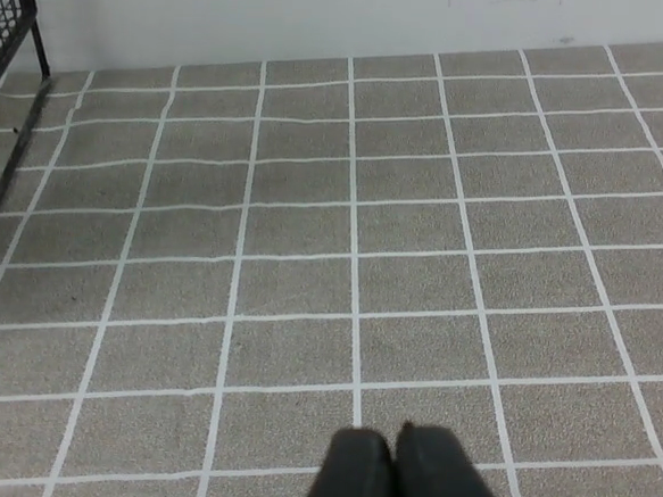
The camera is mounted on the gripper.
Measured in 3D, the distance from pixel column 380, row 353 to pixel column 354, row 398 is 25 millimeters.
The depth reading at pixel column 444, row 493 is 97 millimeters.
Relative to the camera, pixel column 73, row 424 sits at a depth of 350 millimeters.
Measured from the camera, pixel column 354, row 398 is 354 millimeters away.
